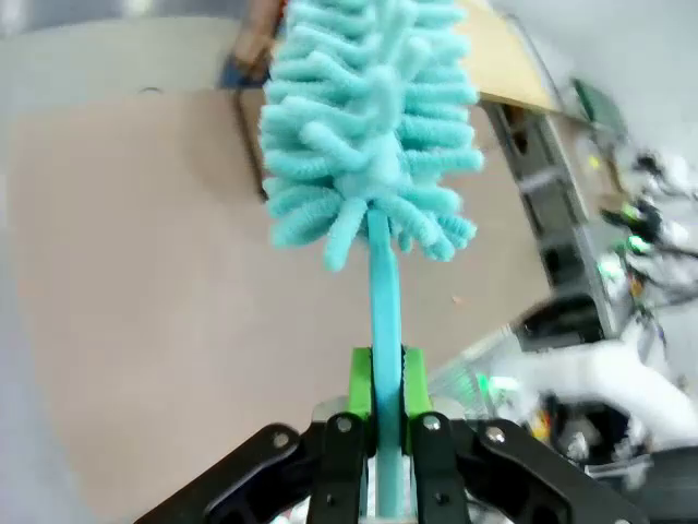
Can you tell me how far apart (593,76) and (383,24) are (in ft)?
12.394

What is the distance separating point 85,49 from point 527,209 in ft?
10.837

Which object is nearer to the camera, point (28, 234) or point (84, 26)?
point (28, 234)

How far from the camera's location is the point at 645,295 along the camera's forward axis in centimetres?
217.5

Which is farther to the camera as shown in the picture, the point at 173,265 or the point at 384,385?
the point at 173,265

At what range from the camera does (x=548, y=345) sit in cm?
215.4

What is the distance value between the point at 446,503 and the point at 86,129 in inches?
25.21

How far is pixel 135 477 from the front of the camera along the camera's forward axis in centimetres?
42.0

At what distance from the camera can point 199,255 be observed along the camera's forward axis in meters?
0.549

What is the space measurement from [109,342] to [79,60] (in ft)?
4.784

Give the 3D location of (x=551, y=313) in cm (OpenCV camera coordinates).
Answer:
(135.6, 30.9, 241.1)

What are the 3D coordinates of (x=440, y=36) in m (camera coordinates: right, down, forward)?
(0.035, -0.089, 0.132)

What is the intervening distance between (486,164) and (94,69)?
1.544m

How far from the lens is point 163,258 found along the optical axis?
518 mm

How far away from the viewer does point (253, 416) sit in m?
0.536

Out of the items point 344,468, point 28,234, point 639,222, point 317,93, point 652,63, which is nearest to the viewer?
point 344,468

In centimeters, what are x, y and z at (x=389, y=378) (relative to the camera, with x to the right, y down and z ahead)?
(1.4, 3.9, 13.4)

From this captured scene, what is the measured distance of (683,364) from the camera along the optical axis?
2414 mm

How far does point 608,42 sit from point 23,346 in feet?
13.000

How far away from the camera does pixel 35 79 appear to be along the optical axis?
107.2 centimetres

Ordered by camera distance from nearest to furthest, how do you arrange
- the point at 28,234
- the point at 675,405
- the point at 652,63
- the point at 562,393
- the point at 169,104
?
the point at 28,234, the point at 169,104, the point at 675,405, the point at 562,393, the point at 652,63

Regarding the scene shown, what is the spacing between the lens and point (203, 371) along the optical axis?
0.513 meters

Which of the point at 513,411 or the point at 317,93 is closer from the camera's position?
the point at 317,93
